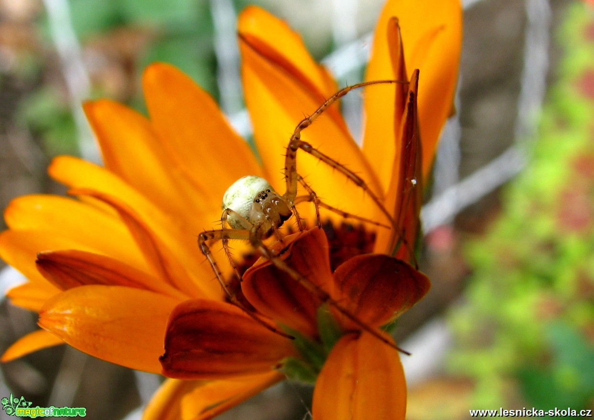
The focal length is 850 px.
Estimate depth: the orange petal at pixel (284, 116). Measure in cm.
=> Depth: 10.3 cm.
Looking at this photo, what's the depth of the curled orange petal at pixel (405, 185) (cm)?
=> 7.7 cm from the camera.
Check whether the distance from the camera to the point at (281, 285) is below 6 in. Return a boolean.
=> true
